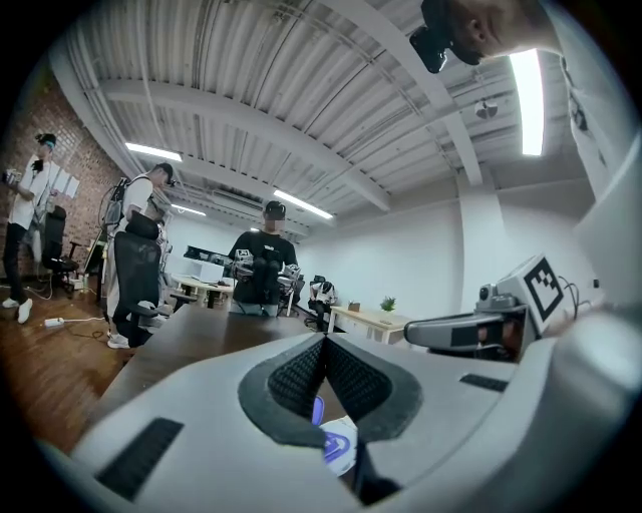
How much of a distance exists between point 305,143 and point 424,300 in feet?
9.298

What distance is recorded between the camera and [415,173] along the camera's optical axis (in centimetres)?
206.0

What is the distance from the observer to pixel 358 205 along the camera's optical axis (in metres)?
3.425

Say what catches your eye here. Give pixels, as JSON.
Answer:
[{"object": "pack", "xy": [339, 445]}]

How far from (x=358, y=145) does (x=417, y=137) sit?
0.803m

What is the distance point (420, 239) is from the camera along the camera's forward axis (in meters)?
2.222

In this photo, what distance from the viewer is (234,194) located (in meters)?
3.457

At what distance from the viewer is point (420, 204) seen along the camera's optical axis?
227.8 centimetres

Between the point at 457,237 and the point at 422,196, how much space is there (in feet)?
3.115

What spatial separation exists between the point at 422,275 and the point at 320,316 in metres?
2.210

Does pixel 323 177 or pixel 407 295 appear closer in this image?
pixel 407 295

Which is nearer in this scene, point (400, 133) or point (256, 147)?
point (400, 133)

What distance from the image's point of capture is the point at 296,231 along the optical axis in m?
5.019

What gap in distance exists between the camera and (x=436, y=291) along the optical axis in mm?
1877

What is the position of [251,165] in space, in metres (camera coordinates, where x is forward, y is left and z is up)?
(2.586, 1.436, 1.827)

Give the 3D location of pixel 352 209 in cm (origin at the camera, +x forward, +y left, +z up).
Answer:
(366.3, -73.4, 118.7)

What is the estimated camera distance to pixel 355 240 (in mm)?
3435

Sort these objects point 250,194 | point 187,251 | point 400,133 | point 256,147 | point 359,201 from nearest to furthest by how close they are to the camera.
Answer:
point 400,133 → point 256,147 → point 359,201 → point 250,194 → point 187,251
